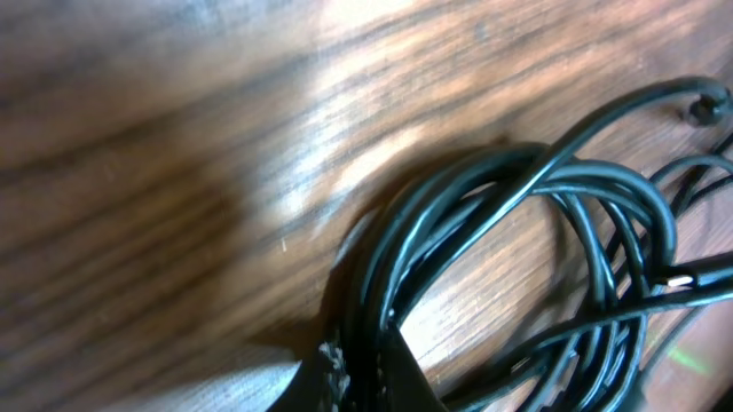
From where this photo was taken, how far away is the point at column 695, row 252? It's about 0.184 meters away.
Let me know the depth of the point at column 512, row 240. Roughly 0.117 meters.
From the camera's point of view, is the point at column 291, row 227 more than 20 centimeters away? no
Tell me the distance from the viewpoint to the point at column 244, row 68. Depth: 0.069 meters.
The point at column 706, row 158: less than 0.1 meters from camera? no
